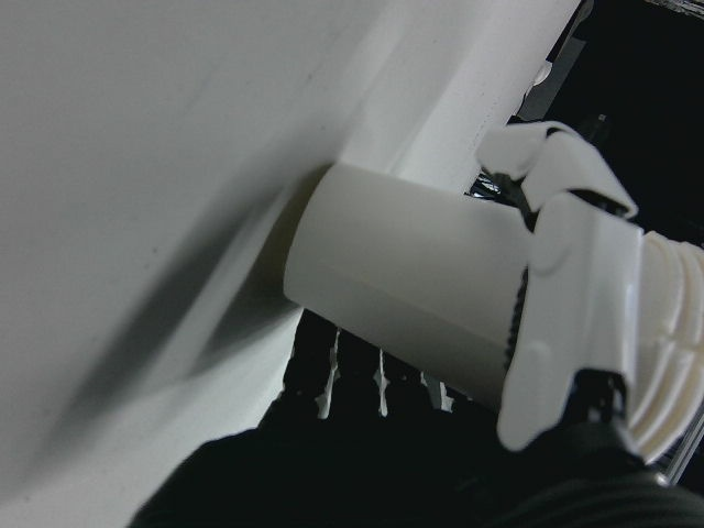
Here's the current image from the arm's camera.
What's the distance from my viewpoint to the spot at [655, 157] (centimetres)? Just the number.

68

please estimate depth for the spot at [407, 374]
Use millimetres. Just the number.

157

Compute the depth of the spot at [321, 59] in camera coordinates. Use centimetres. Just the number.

13

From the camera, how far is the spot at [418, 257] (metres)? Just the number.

0.14

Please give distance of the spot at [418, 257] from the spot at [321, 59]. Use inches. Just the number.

2

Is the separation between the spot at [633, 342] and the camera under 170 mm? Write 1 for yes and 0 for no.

1

